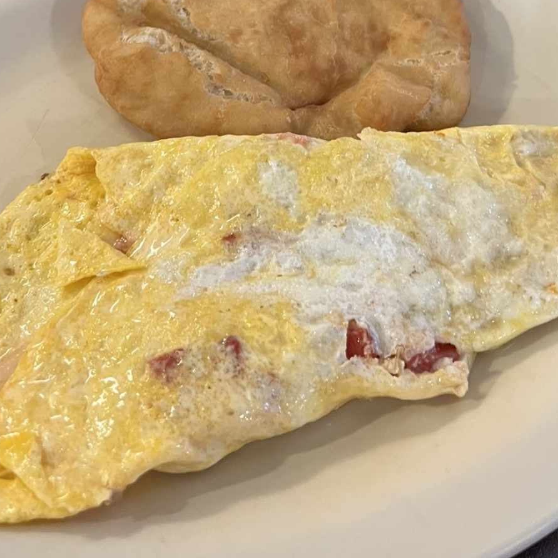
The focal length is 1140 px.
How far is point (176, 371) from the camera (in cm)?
30.0
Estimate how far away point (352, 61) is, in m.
0.376
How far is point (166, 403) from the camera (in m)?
0.297
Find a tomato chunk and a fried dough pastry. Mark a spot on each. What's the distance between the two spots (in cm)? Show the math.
Tomato chunk: at (431, 358), depth ≈ 30.9 cm
Fried dough pastry: at (275, 9), depth ≈ 37.3 cm
Gap across the image ≈ 11.4 cm
Depth gap = 37.3 − 30.9 = 6.4 cm
Straight-line distance = √(gap across the image² + depth gap²) = √(11.4² + 6.4²) = 13.1 cm
